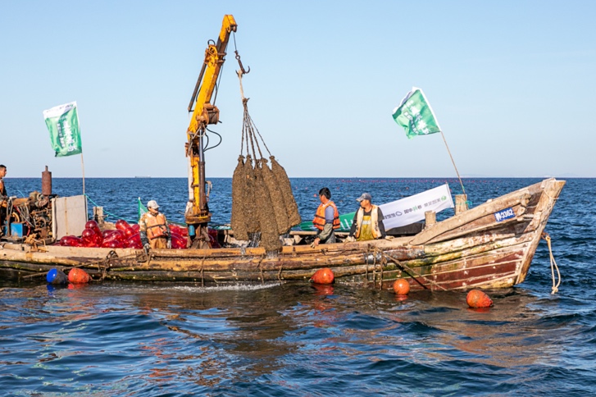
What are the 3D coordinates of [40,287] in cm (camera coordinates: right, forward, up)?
(-668, 1632, -231)

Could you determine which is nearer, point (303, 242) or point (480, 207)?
point (480, 207)

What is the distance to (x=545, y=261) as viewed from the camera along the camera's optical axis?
888 inches

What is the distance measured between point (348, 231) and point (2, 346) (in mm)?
10233

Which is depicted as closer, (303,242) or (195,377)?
(195,377)

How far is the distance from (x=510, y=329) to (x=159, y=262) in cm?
832

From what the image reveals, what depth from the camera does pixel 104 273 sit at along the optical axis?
16118 millimetres

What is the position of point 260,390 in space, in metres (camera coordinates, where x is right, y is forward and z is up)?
(-0.51, 8.70, -2.59)

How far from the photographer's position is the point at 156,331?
11899 millimetres

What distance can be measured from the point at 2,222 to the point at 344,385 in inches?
524

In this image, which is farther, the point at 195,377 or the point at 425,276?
the point at 425,276

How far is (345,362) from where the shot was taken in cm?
1006

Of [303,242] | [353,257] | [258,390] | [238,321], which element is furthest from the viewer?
[303,242]

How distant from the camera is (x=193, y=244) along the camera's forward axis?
1638cm

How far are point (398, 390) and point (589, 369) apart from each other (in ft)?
10.1

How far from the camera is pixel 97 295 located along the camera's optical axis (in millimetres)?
15005

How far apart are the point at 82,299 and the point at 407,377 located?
8.43 metres

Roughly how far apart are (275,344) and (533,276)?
35.2ft

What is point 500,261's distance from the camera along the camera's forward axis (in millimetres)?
14311

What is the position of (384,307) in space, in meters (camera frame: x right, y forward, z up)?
(1.83, 13.74, -2.31)

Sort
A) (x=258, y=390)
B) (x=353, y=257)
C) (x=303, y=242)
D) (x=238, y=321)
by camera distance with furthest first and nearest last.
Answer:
(x=303, y=242) → (x=353, y=257) → (x=238, y=321) → (x=258, y=390)

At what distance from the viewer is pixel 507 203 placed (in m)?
13.9

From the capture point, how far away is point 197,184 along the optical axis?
16443 mm
